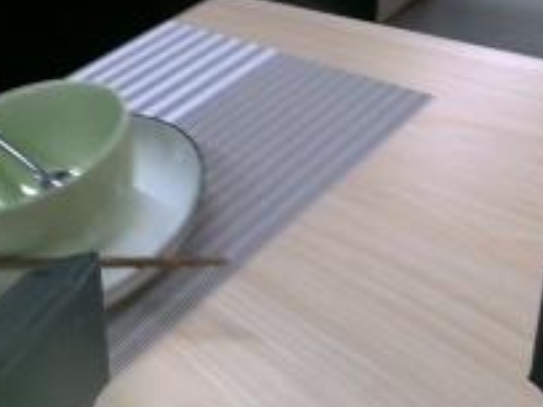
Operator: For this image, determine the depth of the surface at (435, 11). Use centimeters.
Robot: It's about 194 centimeters away.
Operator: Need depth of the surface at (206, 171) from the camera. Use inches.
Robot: 15 inches, roughly.
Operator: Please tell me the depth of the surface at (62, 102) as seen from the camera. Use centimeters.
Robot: That's 36 centimeters.
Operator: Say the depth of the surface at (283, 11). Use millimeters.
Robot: That's 564 millimeters.
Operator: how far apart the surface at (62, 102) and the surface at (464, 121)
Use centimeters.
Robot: Approximately 26 centimeters.
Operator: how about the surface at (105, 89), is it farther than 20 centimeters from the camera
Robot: yes
